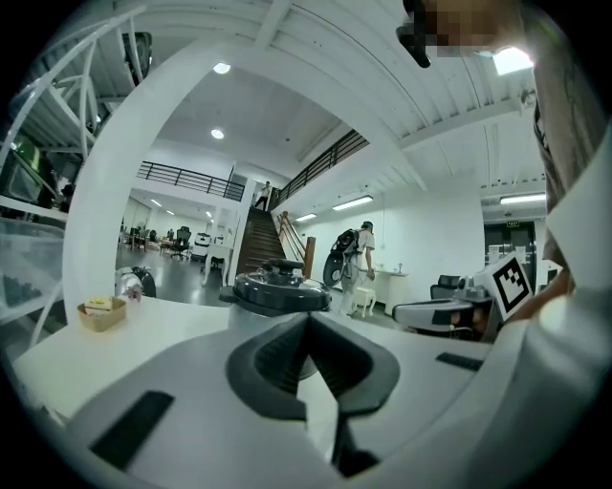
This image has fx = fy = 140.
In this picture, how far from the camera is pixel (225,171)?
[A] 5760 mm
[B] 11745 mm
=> A
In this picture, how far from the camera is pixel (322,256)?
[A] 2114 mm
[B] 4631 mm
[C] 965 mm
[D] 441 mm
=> B
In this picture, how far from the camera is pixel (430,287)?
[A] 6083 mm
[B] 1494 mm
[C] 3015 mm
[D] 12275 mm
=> B
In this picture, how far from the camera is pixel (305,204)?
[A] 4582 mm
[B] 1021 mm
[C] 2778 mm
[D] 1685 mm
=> A
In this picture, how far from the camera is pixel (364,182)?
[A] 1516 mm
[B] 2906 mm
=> B
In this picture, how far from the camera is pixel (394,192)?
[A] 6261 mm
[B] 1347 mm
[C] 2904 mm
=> C
